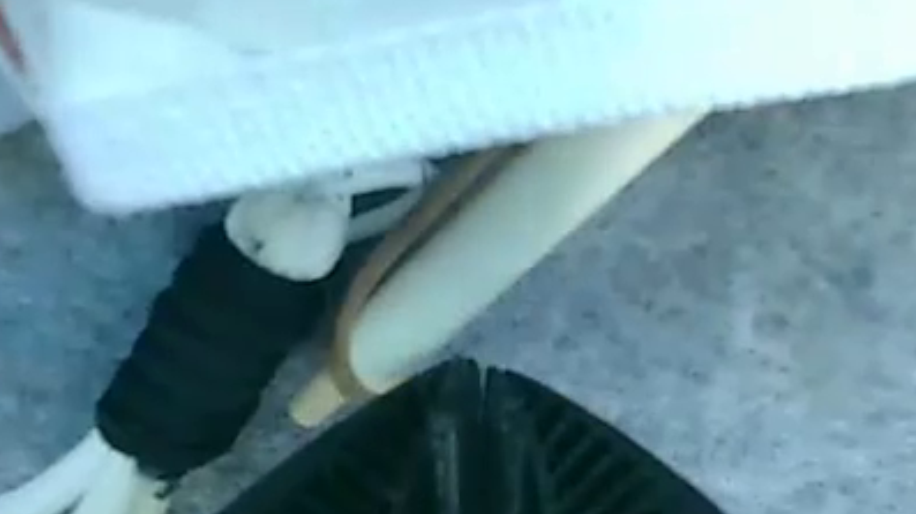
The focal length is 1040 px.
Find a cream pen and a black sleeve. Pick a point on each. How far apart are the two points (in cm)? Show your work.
Cream pen: at (487, 252), depth ≈ 12.4 cm
Black sleeve: at (211, 323), depth ≈ 12.5 cm
Gap across the image ≈ 3.4 cm
Depth gap = 12.5 − 12.4 = 0.1 cm
Straight-line distance = √(gap across the image² + depth gap²) = √(3.4² + 0.1²) = 3.4 cm
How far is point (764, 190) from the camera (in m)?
0.128
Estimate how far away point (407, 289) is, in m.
0.127
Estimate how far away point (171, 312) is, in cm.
12.6
